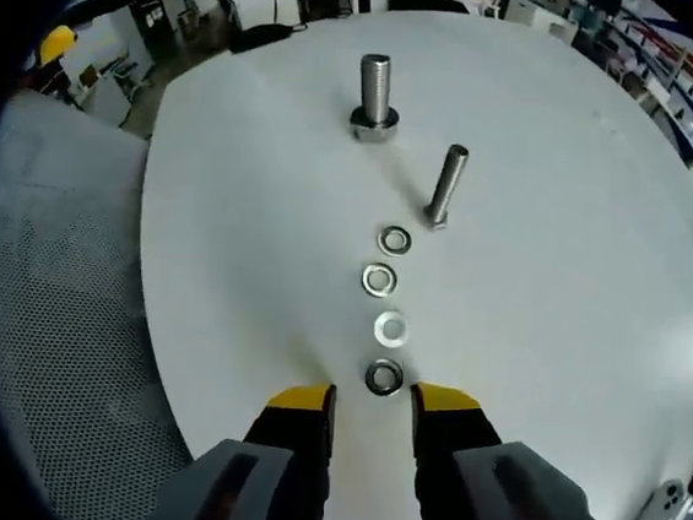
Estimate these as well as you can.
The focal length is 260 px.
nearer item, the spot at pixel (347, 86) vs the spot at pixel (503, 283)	the spot at pixel (503, 283)
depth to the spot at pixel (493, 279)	13.2 cm
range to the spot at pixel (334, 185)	16.4 cm
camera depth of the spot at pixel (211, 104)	23.3 cm
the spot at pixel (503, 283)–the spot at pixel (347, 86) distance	22.1 cm
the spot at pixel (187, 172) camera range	18.9 cm
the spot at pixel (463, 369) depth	11.5 cm
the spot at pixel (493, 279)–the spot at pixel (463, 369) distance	5.5 cm
